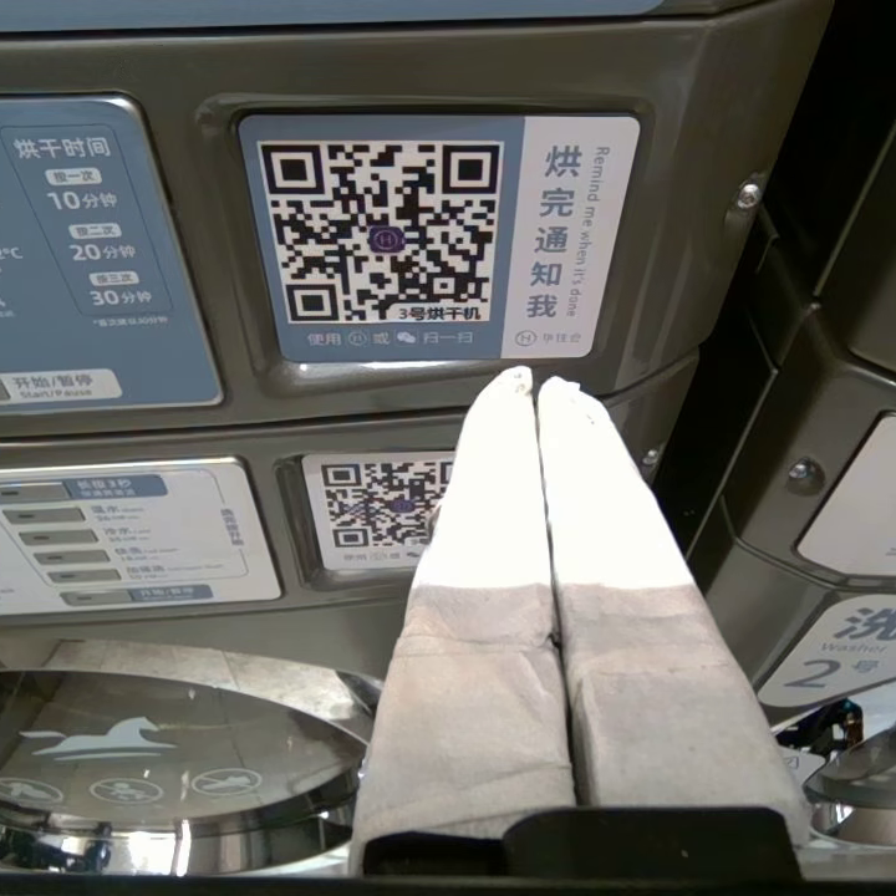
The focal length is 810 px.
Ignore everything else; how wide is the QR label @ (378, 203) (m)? 0.065 meters
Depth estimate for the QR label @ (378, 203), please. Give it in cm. 22.6 centimeters
